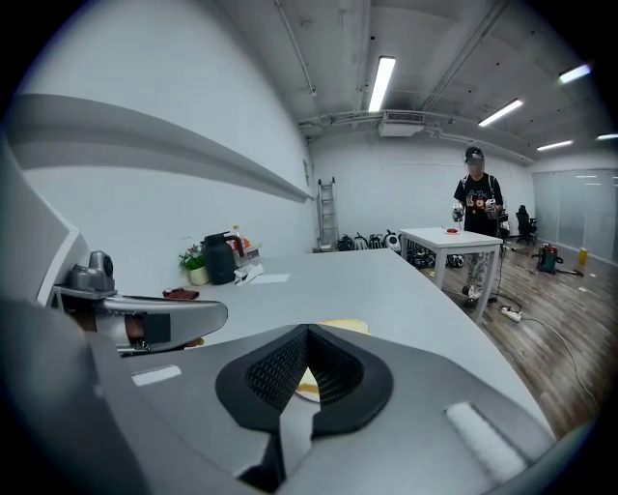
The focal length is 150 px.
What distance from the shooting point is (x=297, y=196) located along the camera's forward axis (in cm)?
169.0

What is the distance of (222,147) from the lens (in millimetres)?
464

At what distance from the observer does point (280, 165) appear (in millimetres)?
1035

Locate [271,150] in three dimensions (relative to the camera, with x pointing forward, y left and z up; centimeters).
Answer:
(89.0, 26.2, 70.2)

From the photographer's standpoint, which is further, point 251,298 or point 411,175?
point 411,175

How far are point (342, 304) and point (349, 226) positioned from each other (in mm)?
2193

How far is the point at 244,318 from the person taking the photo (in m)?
0.241

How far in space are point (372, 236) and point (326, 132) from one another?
1869 mm

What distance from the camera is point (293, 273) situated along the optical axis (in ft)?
1.449

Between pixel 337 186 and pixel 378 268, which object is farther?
pixel 337 186

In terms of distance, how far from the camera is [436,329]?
0.145 meters

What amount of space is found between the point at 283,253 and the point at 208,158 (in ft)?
2.799

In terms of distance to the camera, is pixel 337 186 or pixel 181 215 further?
pixel 337 186

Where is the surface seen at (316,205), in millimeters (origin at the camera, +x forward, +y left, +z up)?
(2372, -115, 753)

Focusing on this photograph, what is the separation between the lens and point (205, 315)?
7.7 centimetres

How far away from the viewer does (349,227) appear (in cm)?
231.4

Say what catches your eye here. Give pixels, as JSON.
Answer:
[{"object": "bread", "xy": [351, 326]}]

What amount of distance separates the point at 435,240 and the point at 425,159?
7.804 feet
